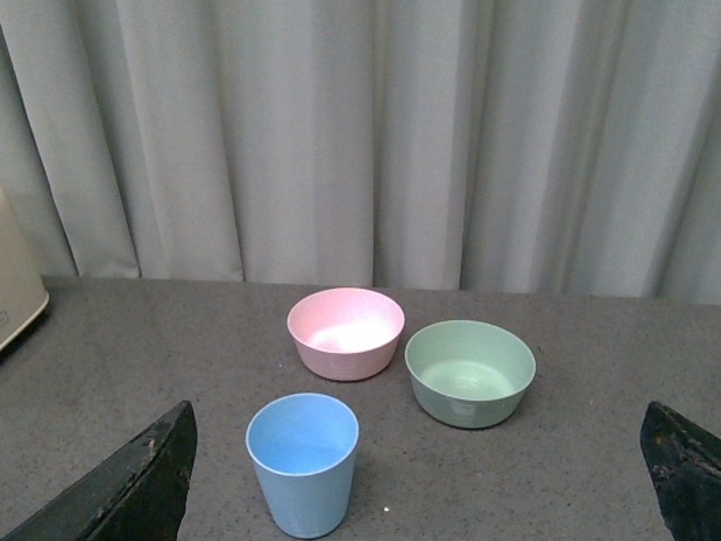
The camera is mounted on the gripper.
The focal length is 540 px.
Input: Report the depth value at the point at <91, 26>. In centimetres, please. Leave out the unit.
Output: 58.2
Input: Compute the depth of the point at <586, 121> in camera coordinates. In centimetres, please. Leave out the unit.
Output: 61.7
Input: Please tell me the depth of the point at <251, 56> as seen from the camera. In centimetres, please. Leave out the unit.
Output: 57.8
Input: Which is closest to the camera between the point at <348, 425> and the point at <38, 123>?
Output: point at <348, 425>
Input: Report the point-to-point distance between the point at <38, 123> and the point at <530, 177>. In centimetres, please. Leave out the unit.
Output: 55.3
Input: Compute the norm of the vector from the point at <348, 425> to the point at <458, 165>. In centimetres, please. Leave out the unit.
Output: 34.1
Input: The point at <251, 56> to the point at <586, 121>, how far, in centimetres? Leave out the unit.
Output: 37.6
